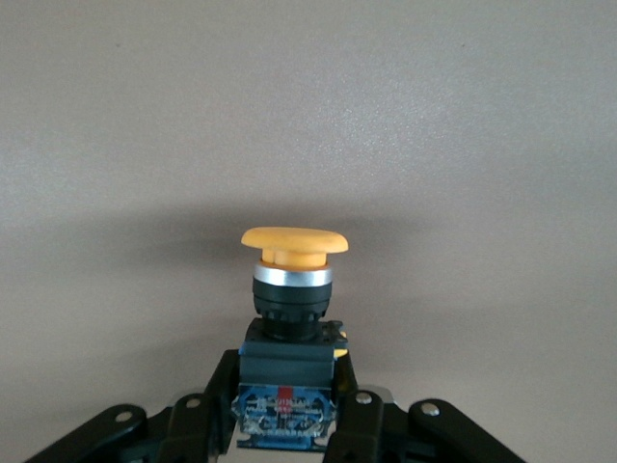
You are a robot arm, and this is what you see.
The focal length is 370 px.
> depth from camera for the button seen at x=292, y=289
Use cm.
13 centimetres.
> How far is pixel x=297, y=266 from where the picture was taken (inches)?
I'd say 5 inches.
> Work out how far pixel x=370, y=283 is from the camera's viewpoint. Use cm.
18 centimetres or so.
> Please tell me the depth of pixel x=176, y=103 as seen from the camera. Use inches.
Pixel x=176, y=103 sits about 7 inches away.
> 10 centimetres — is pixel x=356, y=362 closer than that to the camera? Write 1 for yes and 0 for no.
0
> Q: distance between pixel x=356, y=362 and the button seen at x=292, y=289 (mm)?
Close to 78 millimetres.
